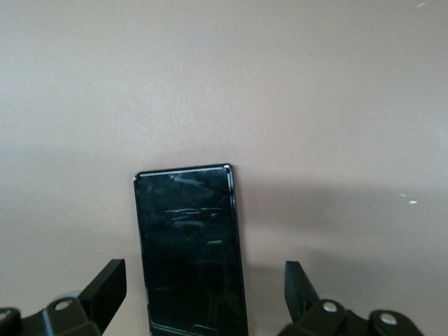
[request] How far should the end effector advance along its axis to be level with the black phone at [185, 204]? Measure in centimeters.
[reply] 3.3
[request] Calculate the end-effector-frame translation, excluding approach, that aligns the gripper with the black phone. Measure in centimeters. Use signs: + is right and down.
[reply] [-1.7, -3.1]
